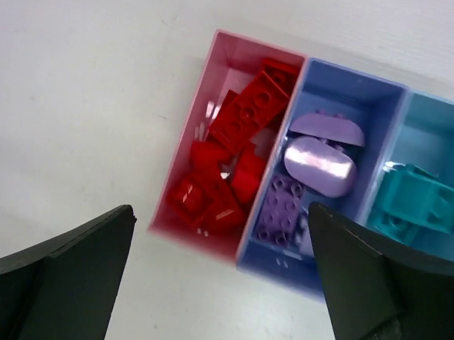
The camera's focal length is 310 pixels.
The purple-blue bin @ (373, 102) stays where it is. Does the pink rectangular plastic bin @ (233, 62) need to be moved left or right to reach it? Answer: right
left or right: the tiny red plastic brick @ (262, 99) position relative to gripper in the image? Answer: right
